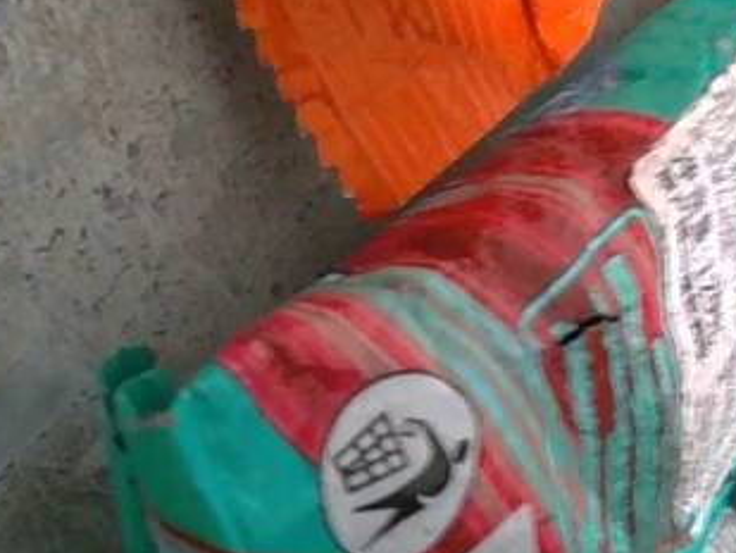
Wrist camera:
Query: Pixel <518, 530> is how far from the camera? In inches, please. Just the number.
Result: 2.7
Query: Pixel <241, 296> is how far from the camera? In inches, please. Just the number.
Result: 3.3
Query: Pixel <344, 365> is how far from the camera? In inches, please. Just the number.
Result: 2.5
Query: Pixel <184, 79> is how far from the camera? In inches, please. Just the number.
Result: 2.8
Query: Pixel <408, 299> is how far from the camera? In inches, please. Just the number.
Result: 2.7
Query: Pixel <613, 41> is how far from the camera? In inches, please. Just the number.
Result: 4.8
